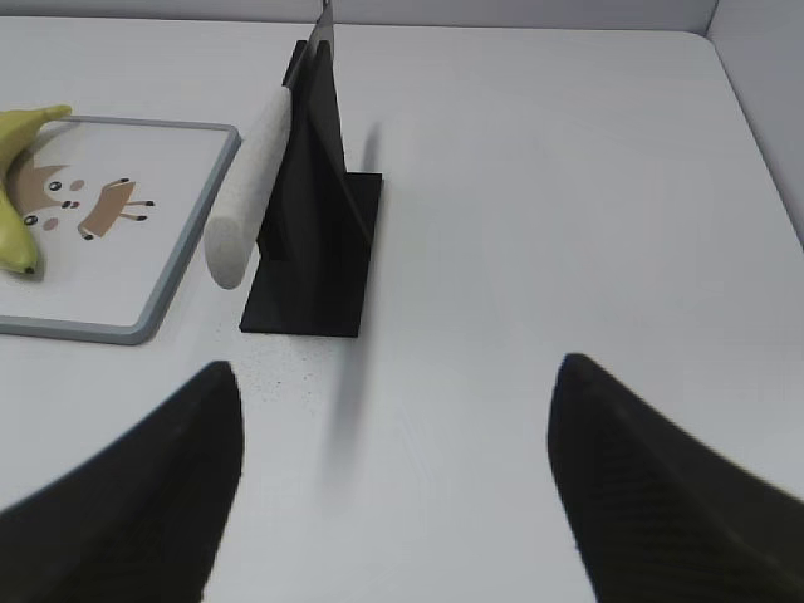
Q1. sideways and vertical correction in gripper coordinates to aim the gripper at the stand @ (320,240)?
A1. Left: 1.9 in; down: 3.1 in

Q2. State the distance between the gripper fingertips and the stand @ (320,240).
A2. Approximately 12.3 in

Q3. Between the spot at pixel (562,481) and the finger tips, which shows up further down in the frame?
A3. The spot at pixel (562,481)

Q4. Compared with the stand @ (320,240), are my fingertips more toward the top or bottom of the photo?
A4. Bottom

